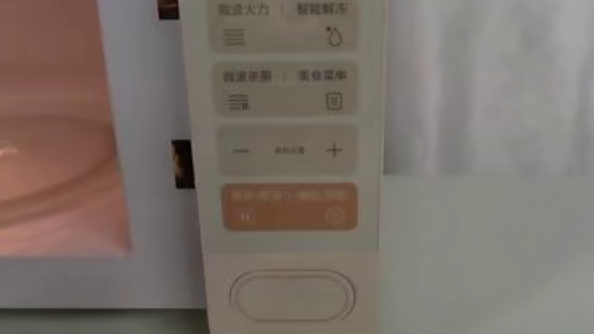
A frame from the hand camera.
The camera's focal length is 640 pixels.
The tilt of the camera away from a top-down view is 66°.
